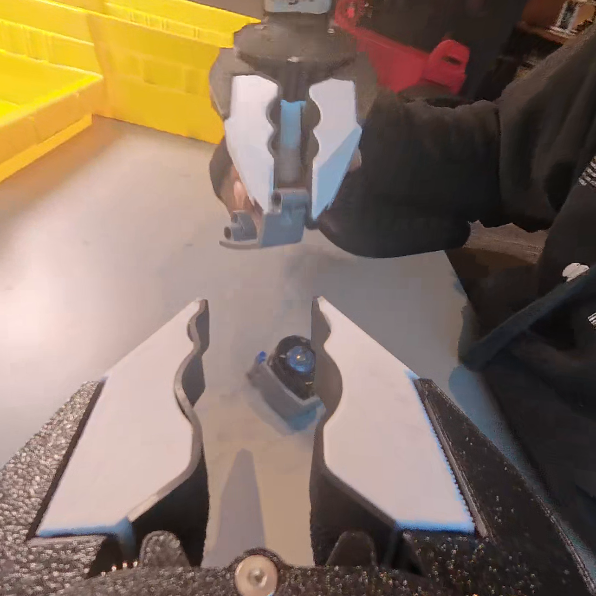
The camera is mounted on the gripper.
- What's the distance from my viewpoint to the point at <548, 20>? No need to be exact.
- 128 inches
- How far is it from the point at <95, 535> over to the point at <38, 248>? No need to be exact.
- 11 inches
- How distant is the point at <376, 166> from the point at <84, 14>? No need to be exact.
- 13 inches
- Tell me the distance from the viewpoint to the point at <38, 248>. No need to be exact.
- 11 inches
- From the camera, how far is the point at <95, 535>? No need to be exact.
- 2 inches
